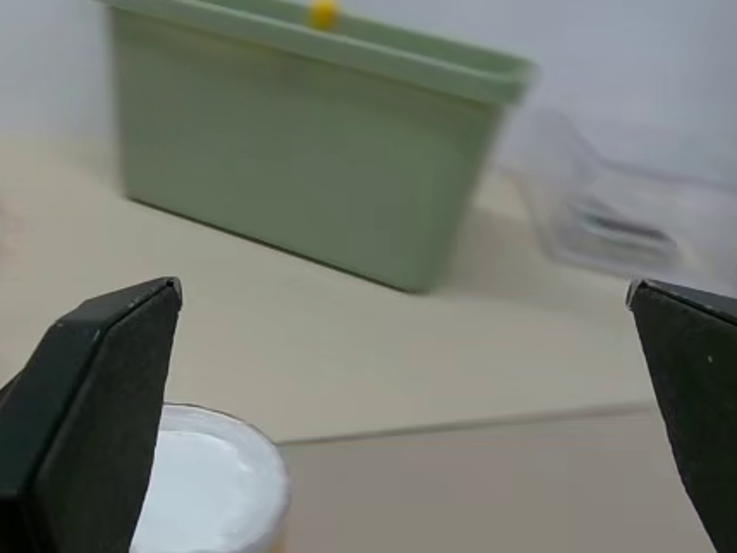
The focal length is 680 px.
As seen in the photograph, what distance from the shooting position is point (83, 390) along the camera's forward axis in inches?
2.62

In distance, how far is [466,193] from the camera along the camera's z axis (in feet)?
1.345

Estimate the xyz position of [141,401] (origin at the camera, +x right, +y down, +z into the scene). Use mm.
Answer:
(-29, 16, 85)

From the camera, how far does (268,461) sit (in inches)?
6.82

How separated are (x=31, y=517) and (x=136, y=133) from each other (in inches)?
17.22

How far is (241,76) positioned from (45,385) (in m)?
0.374

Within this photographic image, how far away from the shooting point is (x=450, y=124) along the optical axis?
38.9 cm

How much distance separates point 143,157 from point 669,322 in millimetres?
431

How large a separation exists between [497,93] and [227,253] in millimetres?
199

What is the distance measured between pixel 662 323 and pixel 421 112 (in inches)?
12.29

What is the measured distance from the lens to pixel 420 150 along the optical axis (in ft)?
1.315

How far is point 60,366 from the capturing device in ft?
0.223

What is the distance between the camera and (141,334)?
3.30 inches

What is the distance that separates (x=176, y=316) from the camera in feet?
0.328

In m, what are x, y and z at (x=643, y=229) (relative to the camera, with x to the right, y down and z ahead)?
(0.235, -0.041, 0.585)

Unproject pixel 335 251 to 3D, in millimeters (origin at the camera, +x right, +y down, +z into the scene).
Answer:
(-22, -17, 447)

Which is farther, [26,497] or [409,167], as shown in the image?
[409,167]

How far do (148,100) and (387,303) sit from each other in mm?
208

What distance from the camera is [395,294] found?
0.441m
